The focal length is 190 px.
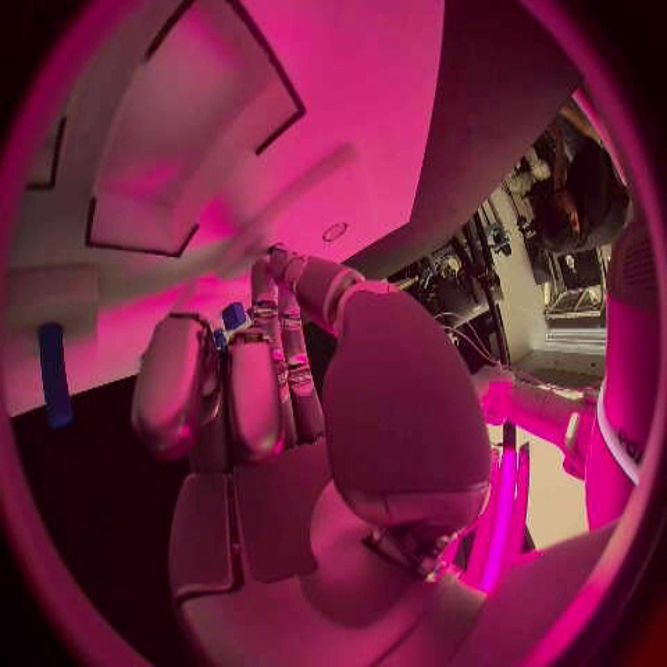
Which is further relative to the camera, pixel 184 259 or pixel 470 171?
pixel 470 171

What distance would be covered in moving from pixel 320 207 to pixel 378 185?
48 millimetres

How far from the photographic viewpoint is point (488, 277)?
42.7cm

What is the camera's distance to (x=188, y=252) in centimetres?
8.2

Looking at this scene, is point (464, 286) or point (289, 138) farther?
point (464, 286)

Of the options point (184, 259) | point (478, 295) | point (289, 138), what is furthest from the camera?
point (478, 295)

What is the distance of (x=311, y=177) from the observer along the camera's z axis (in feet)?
0.282

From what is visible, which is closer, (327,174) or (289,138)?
(289,138)

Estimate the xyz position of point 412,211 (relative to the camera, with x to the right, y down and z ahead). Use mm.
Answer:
(98, -113, 188)

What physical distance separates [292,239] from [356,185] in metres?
0.055

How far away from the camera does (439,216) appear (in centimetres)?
23.9

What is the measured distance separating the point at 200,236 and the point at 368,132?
9.7 cm

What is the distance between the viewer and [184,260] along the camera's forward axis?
85mm

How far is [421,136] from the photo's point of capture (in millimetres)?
84

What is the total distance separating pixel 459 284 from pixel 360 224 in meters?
1.341

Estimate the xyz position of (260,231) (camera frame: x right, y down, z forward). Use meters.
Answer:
(-0.041, -0.050, 0.103)

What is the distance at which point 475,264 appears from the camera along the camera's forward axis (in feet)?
1.442

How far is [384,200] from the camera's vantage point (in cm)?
14.2

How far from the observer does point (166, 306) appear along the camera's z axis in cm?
10.7

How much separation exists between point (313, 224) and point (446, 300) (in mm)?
1471

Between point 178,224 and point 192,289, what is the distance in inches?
3.06

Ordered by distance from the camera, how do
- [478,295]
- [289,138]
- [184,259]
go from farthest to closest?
[478,295] > [184,259] > [289,138]

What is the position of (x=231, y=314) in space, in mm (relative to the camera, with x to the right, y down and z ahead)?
(-94, -14, 166)
